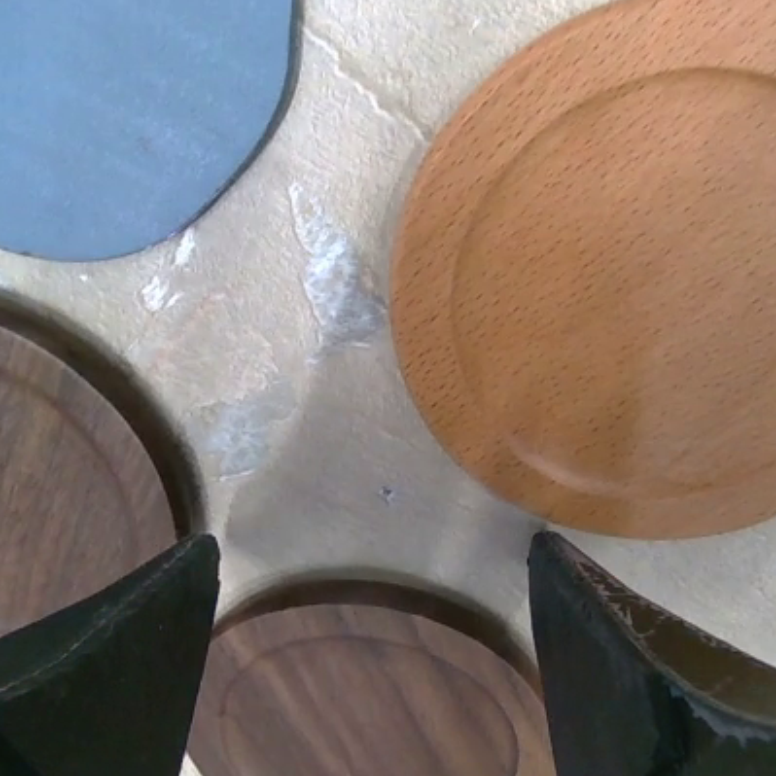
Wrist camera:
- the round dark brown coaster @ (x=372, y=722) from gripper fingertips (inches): 1.9
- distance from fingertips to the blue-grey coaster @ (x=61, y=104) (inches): 3.7
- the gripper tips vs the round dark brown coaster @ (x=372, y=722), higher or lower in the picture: higher
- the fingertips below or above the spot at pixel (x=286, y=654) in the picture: above
